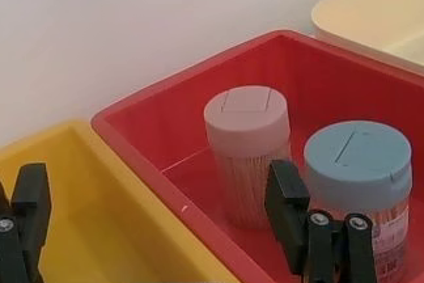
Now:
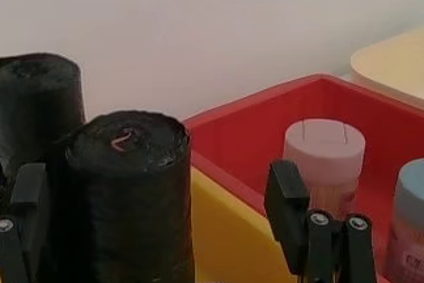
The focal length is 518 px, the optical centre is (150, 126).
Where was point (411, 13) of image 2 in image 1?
out of view
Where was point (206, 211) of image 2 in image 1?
[124, 198]
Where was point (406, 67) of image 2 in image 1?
[394, 7]
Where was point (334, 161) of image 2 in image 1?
[247, 134]
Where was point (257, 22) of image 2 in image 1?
out of view
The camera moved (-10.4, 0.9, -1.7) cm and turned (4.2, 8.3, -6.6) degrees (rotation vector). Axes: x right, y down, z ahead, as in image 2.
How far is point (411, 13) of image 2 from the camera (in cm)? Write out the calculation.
Match in image 1: out of view, so can't triangulate
Depth ≈ 68.3 cm
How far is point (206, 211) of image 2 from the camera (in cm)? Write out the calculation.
Match in image 1: (124, 198)
Lens distortion: small
Without the rotation = (124, 198) rotated by (-4.2, -8.3, 6.6) degrees = (36, 231)
Shift in x = 36 - 206 = -170 px
Pixels from centre = 36 - 150 = -114 px
Depth = (focal length × move right - pixels from centre × move ahead) / shift = (518 × (-10.4) - (-114) × (-1.7)) / (-170) = (-5387.2 - 193.8) / (-170) = -5581 / (-170) = 32.8 cm
